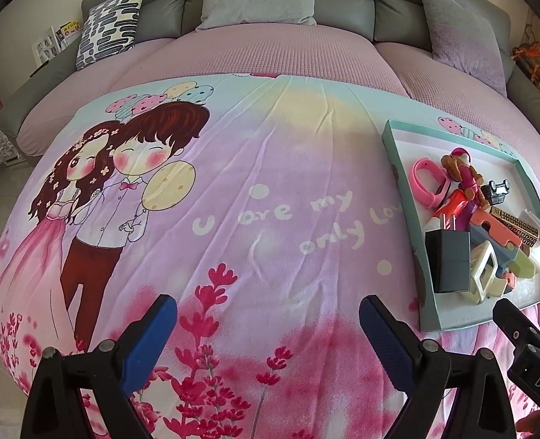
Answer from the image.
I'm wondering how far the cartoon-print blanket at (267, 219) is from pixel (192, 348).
approx. 0.13 m
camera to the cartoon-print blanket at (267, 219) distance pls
approx. 0.20 m
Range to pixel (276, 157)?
approx. 0.24 m
